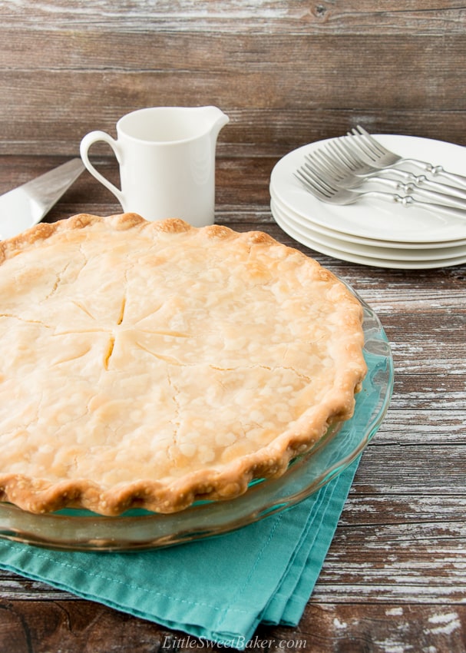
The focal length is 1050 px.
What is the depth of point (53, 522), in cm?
46.0
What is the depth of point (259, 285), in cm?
56.9
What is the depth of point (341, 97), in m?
0.784
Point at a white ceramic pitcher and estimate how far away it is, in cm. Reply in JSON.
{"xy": [163, 162], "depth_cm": 65.7}
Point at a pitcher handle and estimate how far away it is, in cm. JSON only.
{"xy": [89, 165], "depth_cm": 67.6}
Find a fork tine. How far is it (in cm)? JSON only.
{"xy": [317, 180], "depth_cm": 70.0}
